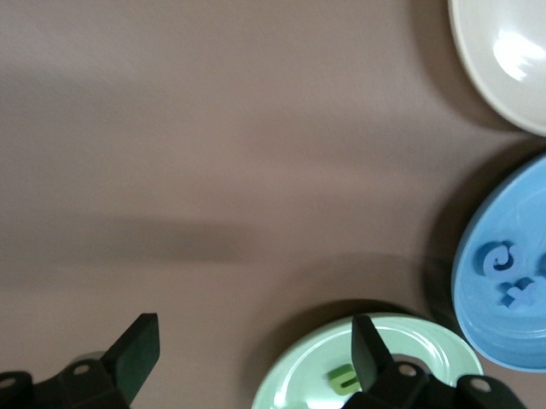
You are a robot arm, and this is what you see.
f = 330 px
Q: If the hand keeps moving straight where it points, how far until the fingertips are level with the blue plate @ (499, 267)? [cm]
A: 9.6 cm
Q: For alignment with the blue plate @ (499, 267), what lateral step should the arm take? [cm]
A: Right by 18.7 cm
